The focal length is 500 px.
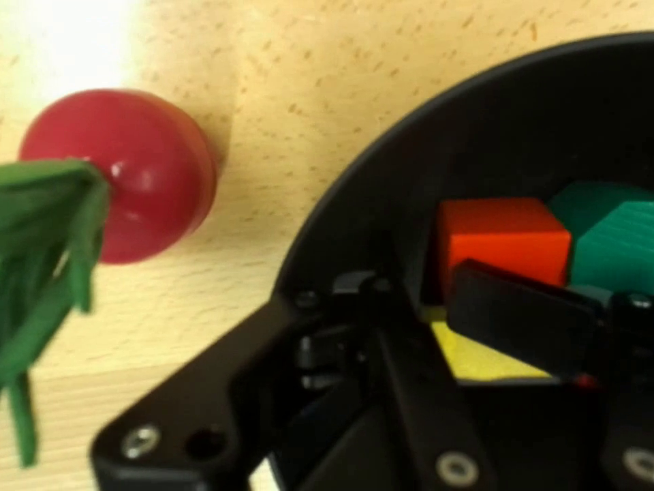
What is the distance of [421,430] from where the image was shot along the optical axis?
0.071 meters

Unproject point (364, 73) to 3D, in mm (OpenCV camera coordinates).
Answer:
(12, -57, 167)

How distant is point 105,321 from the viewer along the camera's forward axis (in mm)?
197

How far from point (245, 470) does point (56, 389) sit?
156 millimetres

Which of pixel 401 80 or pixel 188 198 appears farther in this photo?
pixel 401 80

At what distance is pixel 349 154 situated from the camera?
0.571ft

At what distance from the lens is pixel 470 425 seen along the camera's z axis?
2.85 inches

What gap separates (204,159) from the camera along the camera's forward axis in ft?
0.496

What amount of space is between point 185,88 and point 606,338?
5.79 inches

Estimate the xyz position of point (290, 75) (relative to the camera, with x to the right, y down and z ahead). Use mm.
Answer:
(-12, -57, 169)

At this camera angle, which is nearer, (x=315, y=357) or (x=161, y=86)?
(x=315, y=357)

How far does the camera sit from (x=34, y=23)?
171 mm

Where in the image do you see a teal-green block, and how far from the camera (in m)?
(646, 248), 0.132 m

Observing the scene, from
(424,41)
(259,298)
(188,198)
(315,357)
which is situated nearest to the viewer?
(315,357)

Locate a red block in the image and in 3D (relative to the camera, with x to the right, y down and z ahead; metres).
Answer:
(503, 234), at (0.048, -0.003, 0.134)

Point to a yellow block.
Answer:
[490,358]

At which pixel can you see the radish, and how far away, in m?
[139,164], 0.128 m

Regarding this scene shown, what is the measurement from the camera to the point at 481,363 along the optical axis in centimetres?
13.8

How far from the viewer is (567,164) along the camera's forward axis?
156 mm

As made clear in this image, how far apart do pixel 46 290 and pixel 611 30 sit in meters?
0.174

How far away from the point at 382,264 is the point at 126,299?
108 millimetres
